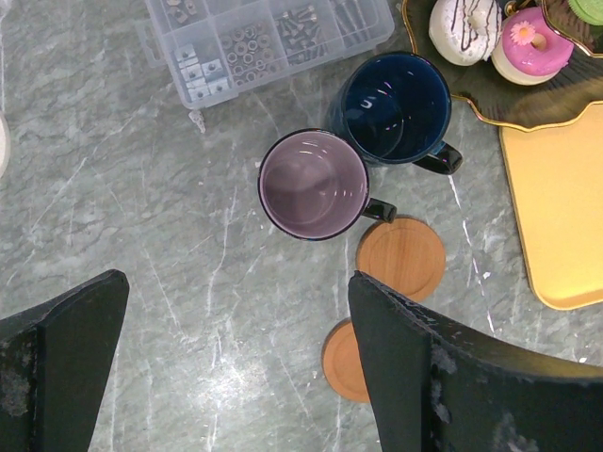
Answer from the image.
Prompt: Sweeping a ruler's edge bottom-to-top across the picture, which object does it meet first, the pink donut or the mauve mug near [312, 176]?
A: the mauve mug
B: the pink donut
Response: A: the mauve mug

Prompt: Project the centers of the pink donut and the navy mug near [389, 110] onto the image's horizontal axis. Which end of the resulting interval, left or right, comes from the navy mug near [389, 110]?
A: right
B: left
Response: B: left

Prompt: Measured horizontally, which is nearer the right border of the photo: the pink donut or the navy mug near [389, 110]?
A: the navy mug
B: the pink donut
Response: B: the pink donut

